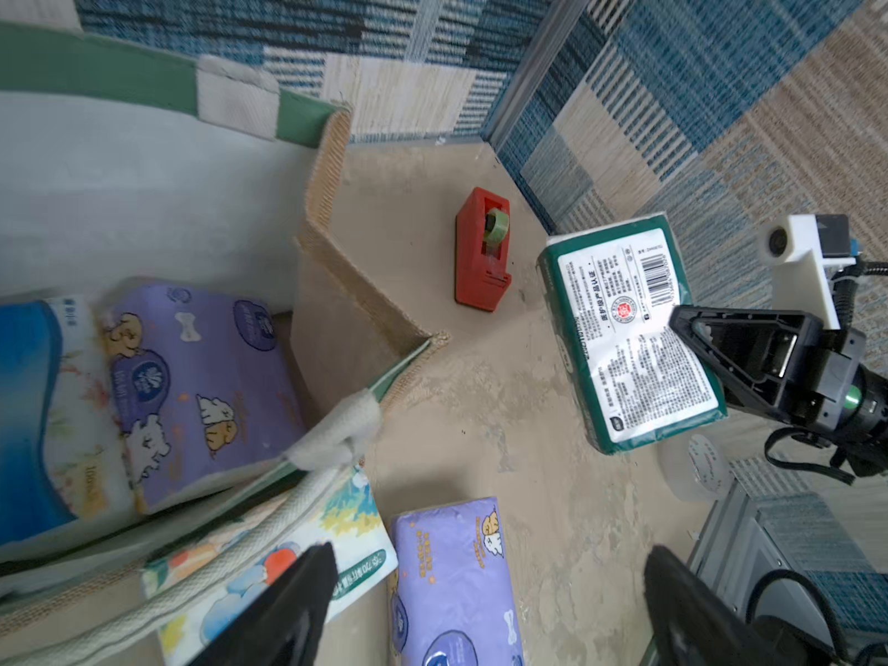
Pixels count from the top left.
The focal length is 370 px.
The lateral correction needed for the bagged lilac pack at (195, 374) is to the left.
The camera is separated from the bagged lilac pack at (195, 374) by 24.4 cm.
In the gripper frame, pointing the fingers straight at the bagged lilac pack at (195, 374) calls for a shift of 19.5 cm to the left and 5.0 cm down.
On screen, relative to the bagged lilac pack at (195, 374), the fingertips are lower.
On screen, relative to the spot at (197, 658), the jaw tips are higher.
